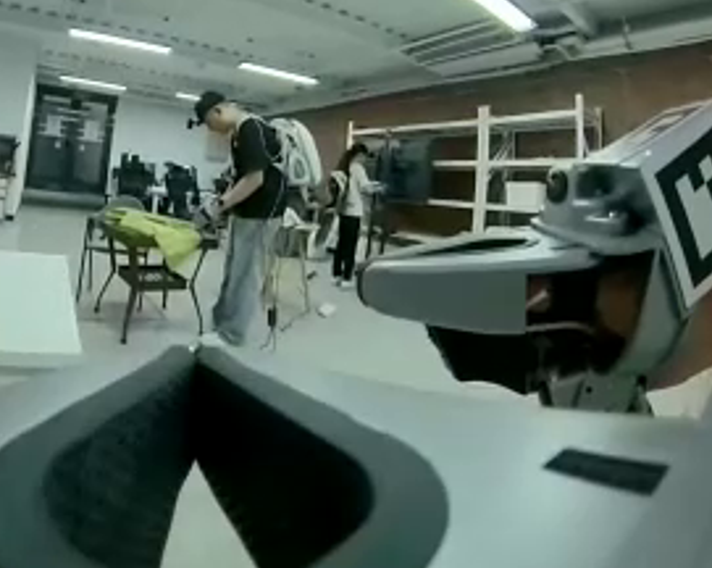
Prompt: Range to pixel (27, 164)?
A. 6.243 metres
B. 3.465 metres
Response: B. 3.465 metres

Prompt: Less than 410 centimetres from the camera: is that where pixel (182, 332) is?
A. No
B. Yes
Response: B. Yes

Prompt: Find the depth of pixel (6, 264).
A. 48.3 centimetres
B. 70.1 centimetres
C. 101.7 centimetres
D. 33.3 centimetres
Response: B. 70.1 centimetres

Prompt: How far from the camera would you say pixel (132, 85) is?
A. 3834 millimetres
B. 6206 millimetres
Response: A. 3834 millimetres

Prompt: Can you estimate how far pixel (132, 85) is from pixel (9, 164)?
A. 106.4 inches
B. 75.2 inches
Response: B. 75.2 inches

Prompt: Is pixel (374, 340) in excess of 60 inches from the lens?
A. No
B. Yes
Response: B. Yes

